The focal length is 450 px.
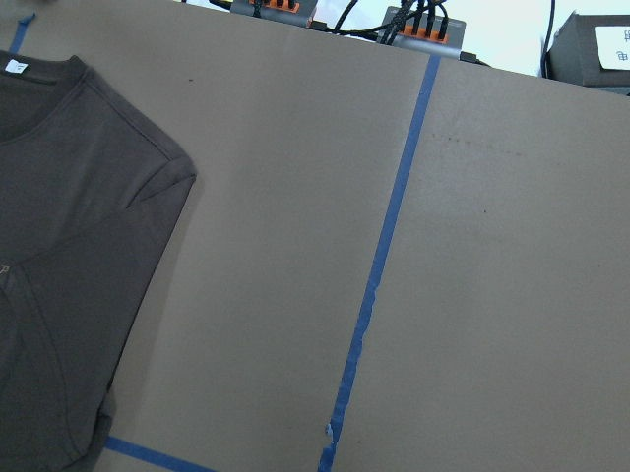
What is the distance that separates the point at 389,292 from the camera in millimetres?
380

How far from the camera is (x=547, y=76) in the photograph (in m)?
0.52

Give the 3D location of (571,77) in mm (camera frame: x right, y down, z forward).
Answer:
(263, -163, 468)

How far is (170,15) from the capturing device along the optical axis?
44.8 cm

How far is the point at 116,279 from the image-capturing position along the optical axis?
1.293ft

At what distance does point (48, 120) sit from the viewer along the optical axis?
43.0 centimetres

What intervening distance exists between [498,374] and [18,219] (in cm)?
43.6

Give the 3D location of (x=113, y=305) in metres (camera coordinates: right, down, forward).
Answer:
(-0.173, 0.061, 0.390)

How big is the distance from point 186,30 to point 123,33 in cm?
6.3

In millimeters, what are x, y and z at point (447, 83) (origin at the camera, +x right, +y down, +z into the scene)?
(120, -139, 416)

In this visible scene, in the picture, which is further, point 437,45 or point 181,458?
point 437,45

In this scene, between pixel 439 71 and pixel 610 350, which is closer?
pixel 610 350

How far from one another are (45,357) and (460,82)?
434 millimetres

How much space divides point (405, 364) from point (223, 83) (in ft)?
0.99

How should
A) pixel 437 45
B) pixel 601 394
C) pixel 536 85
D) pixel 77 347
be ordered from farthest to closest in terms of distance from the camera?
pixel 437 45 → pixel 536 85 → pixel 77 347 → pixel 601 394

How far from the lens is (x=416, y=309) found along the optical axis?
376 millimetres

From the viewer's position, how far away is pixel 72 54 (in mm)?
445

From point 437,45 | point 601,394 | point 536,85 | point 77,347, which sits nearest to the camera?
point 601,394

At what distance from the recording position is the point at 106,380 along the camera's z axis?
373 millimetres

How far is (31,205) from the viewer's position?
1.358 feet

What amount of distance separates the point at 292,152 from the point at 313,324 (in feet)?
0.51

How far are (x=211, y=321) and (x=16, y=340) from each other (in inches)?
6.62
